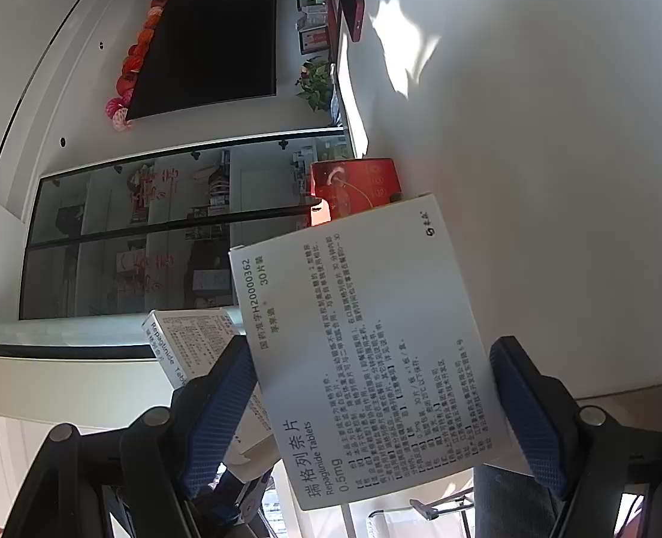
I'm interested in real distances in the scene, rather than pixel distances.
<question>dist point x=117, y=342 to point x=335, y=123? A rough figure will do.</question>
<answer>154 cm</answer>
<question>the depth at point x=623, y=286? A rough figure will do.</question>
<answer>11 cm</answer>
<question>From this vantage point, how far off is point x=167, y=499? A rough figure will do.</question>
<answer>5 cm</answer>
